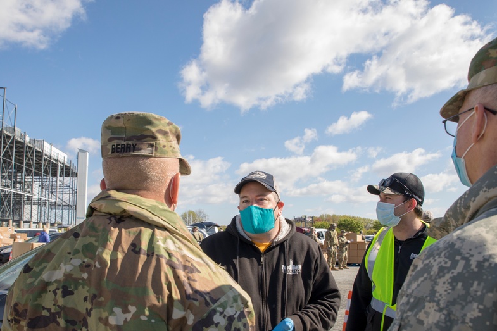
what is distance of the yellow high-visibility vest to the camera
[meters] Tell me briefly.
It's roughly 1.59 m from the lens.
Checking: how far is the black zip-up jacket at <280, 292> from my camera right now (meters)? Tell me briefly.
It's roughly 1.52 m from the lens.
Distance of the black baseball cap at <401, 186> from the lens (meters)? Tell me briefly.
It's 1.73 m away.
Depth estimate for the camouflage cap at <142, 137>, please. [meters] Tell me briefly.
Looks like 1.02 m.
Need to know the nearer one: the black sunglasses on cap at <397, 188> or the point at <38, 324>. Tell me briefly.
The point at <38, 324> sits closer.
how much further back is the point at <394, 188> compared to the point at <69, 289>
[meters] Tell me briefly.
Around 0.82 m, I think.
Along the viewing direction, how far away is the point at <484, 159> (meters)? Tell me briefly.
0.83 m, roughly.
